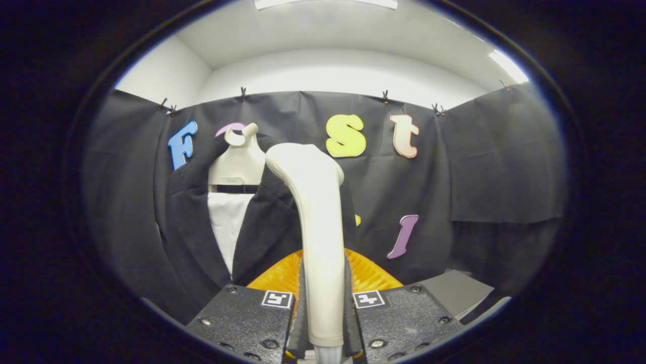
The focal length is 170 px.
I'd like the distance from the camera to the dark jacket at [262, 227]. In cm, please. 22.5 cm
I'd like the distance from the camera to pixel [388, 220]. In cm, please. 73.1 cm
Estimate depth: pixel [253, 114]. In cm, please. 68.9 cm
